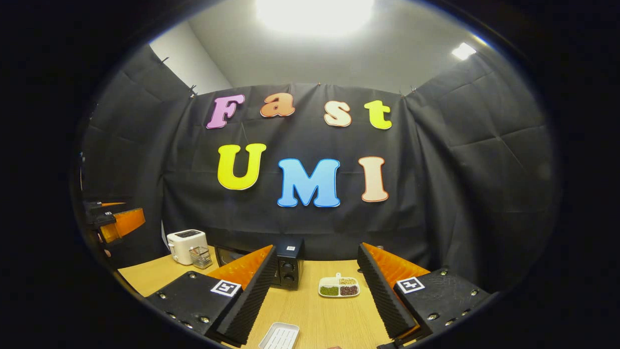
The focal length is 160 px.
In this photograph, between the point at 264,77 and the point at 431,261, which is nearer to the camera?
the point at 431,261

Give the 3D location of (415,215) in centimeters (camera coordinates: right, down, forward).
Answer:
(61.9, 27.2, 76.6)

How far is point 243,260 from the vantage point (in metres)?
0.108

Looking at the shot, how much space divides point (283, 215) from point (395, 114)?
1.111m

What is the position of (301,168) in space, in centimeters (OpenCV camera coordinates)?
(-5.0, -4.1, 88.6)

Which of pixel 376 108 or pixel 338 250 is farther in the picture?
pixel 376 108

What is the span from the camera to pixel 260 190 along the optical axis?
33.58 inches

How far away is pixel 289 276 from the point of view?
44.1cm

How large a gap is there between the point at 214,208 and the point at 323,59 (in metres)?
2.369

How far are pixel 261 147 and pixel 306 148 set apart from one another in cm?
27.1

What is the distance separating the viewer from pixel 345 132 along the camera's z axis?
37.68 inches

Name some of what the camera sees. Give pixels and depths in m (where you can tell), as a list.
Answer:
- white toaster (186, 245): 0.484 m
- white ridged tray (279, 339)

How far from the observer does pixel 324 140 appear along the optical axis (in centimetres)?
93.7

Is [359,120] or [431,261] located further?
[359,120]

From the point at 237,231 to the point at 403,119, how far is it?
1403 millimetres

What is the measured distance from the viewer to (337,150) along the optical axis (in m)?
0.919

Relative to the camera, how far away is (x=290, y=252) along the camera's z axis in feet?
1.594

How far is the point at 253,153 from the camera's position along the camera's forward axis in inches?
35.39
